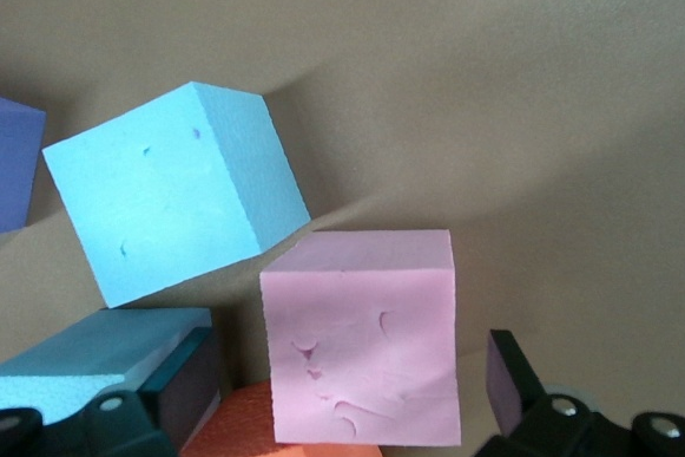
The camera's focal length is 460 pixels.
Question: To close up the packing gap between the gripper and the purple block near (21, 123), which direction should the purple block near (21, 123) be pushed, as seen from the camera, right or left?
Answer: right

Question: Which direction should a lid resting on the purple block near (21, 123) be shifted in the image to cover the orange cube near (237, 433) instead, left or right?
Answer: right

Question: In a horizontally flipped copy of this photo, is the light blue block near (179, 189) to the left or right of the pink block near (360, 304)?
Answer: right

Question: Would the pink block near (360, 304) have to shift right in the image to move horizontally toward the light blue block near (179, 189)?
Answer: no

